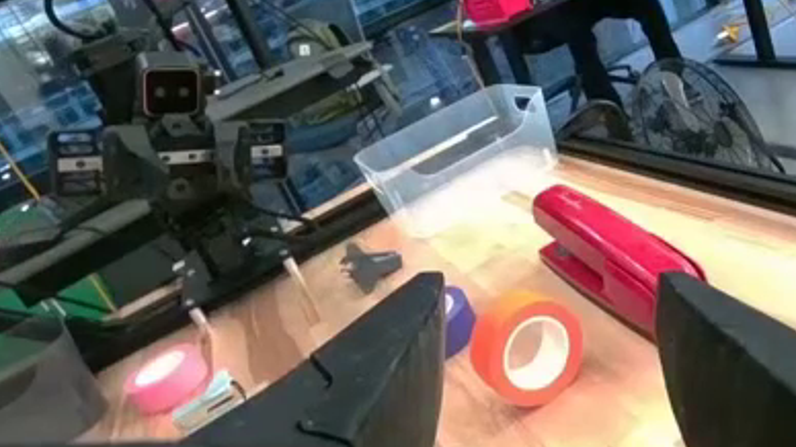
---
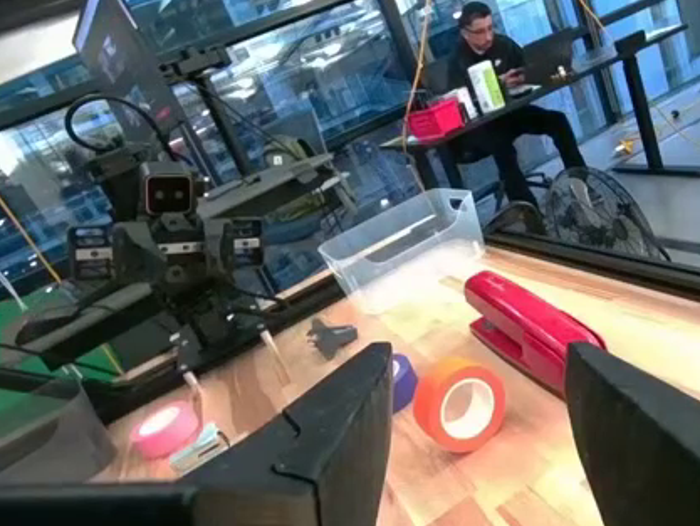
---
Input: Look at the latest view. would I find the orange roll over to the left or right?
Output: Right
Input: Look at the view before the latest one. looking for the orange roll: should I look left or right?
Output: Right
